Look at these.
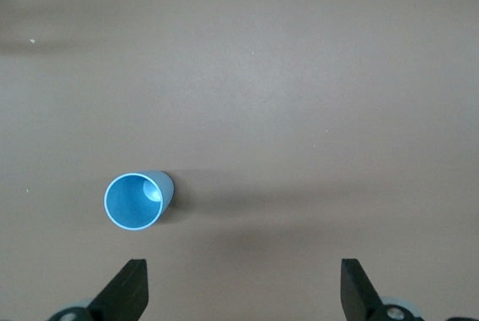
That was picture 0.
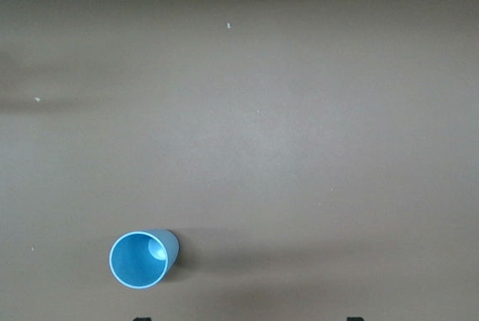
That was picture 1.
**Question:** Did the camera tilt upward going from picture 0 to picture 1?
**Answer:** yes

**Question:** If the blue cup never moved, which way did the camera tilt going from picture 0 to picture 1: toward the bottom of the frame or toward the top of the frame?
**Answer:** toward the top of the frame

